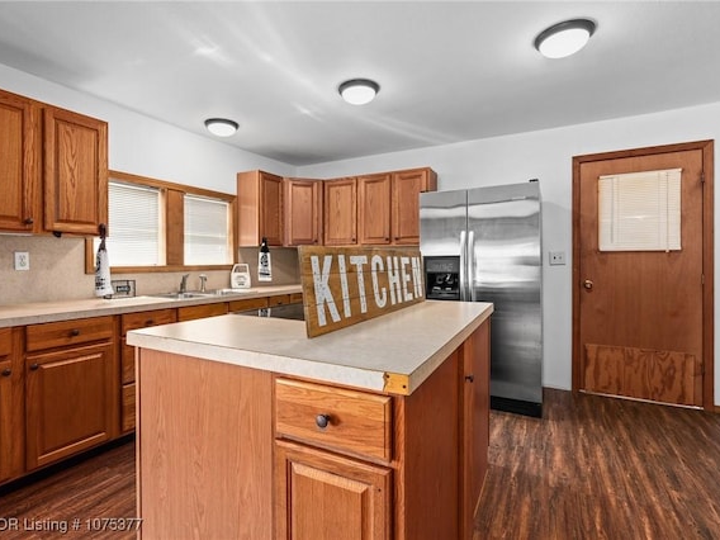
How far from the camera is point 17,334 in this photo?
1917 mm

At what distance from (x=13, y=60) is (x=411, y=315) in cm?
279

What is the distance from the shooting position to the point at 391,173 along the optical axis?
4.01 m

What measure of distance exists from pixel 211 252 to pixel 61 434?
208 centimetres

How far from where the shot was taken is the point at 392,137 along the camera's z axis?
12.6 ft

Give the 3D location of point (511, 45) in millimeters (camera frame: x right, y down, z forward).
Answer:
(846, -1260, 2216)

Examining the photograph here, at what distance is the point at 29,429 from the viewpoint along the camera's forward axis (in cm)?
196

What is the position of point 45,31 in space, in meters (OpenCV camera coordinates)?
(-1.65, -1.25, 2.01)

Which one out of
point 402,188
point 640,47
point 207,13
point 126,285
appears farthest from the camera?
point 402,188

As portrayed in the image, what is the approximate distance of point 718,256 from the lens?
123 inches

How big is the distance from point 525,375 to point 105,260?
3.19 meters

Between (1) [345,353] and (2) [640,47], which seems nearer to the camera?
(1) [345,353]

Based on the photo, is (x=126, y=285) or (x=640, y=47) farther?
(x=126, y=285)

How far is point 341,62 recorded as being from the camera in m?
2.39

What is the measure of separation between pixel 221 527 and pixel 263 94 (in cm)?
266

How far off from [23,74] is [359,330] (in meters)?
2.84

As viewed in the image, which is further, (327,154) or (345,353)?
(327,154)

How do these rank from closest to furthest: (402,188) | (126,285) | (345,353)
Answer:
(345,353)
(126,285)
(402,188)

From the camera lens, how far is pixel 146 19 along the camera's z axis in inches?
76.7

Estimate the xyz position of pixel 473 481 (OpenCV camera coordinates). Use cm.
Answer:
(47, 89, 166)

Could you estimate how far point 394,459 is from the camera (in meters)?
0.85

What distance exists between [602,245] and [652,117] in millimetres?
1100

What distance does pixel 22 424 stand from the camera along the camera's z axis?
6.36ft
